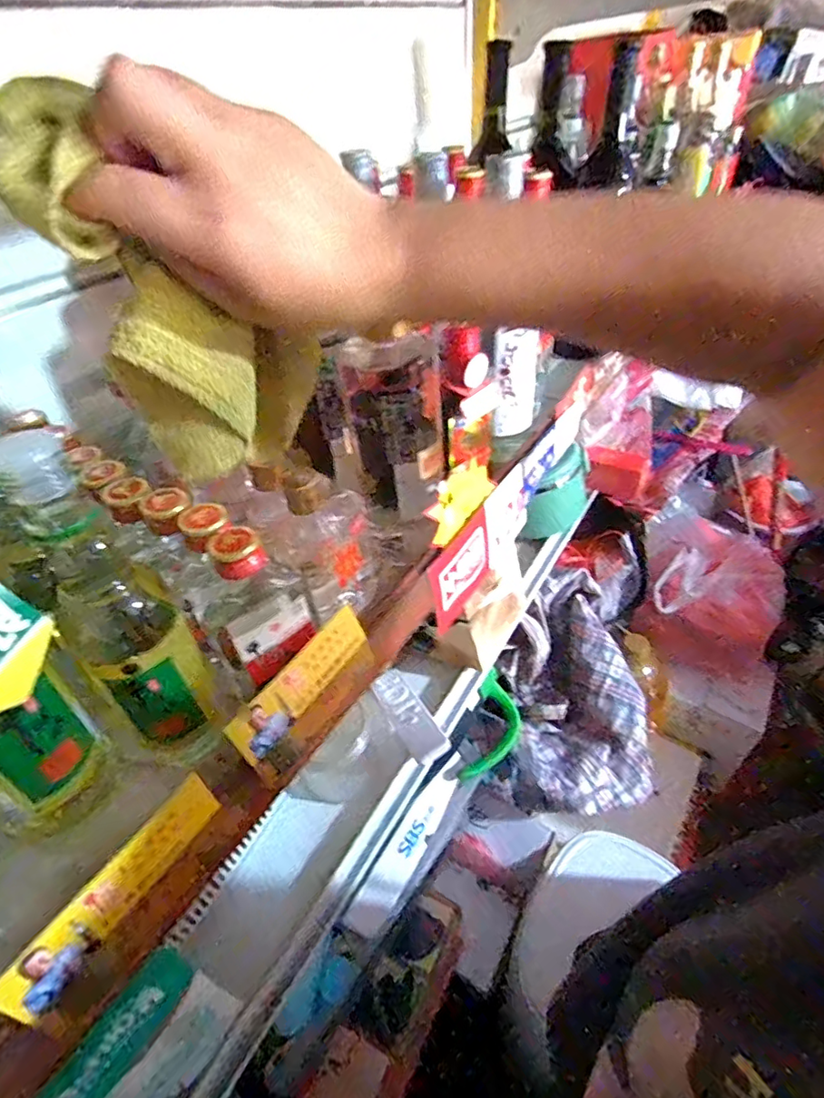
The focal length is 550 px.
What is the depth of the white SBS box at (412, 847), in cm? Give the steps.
Opposite edges: (459, 760), (348, 930)
Actual size ≈ 25.5 cm
Size in pixels = √((459 - 348)² + (930 - 760)²) = 203 px
Depth = focal length × actual size / size in pixels = 550 × 25.5 / 203 = 69.1 cm
